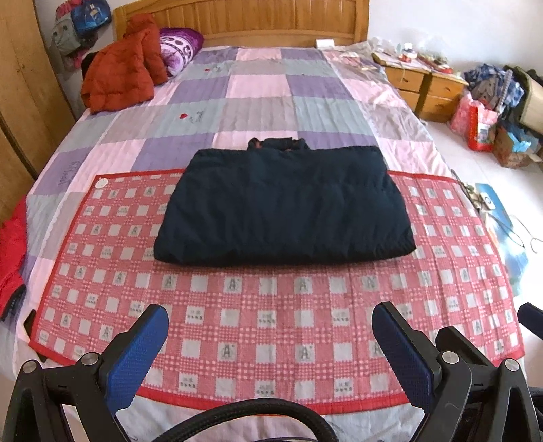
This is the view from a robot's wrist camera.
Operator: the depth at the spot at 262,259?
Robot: 50.5 centimeters
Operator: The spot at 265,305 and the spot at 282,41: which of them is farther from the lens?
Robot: The spot at 282,41
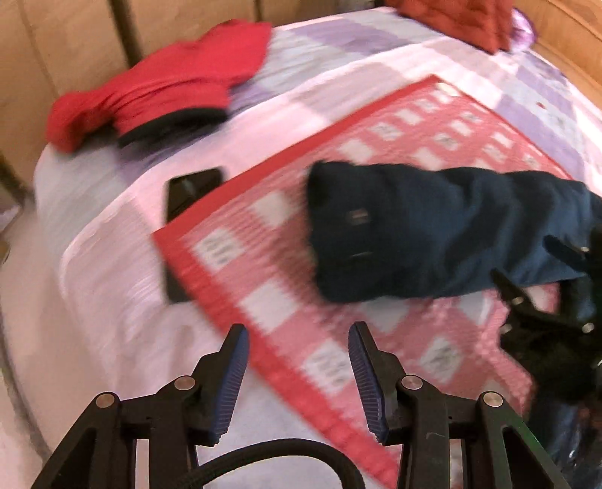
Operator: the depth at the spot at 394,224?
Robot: 17.9 centimeters
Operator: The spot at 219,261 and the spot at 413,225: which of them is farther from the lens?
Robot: The spot at 219,261
